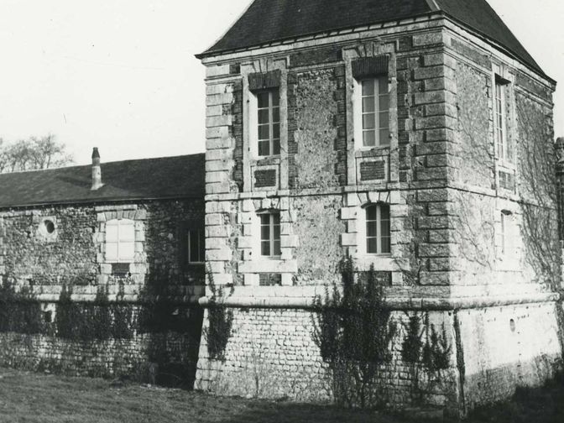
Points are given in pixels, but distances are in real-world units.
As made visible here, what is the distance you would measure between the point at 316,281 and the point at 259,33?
5968 millimetres

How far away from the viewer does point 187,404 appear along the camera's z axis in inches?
650

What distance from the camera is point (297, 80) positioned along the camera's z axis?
17920 mm

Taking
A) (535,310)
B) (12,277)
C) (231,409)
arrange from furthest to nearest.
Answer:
(12,277) → (535,310) → (231,409)

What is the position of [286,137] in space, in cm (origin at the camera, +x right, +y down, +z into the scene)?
(10, -166, 1788)

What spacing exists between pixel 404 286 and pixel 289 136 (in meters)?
4.22

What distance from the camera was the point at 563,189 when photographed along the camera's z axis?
74.5ft

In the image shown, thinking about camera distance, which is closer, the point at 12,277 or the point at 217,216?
the point at 217,216

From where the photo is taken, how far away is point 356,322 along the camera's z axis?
1666cm

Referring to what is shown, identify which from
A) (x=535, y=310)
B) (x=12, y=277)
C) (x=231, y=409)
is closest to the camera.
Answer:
(x=231, y=409)

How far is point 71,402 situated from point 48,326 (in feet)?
22.2

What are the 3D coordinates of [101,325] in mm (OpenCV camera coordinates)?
(-4982, 3148, 21916)

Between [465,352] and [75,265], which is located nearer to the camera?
[465,352]

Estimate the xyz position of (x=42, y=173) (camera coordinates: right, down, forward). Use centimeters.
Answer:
(-833, -133, 2737)

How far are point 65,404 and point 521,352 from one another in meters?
10.3

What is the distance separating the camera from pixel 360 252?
16.9 meters

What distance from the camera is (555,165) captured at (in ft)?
74.1

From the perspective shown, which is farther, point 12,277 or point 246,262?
point 12,277

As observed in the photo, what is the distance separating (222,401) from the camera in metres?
17.1

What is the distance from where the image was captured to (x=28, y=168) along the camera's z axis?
165 ft

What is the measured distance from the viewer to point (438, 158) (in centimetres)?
1631

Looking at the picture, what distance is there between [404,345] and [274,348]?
297cm

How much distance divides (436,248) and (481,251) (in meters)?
1.78
